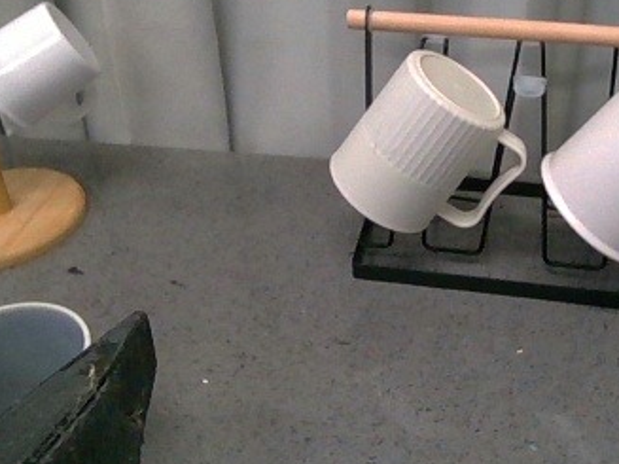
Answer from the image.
the point at x=69, y=156 distance to camera: 71.3 cm
real distance the point at x=324, y=105 to the point at x=282, y=296: 19.5 cm
foreground pick, the point at x=97, y=394 vs the point at x=80, y=46: the point at x=97, y=394
the point at x=591, y=213 z distance from camera: 44.3 cm
the point at x=324, y=105 z distance from camera: 65.2 cm
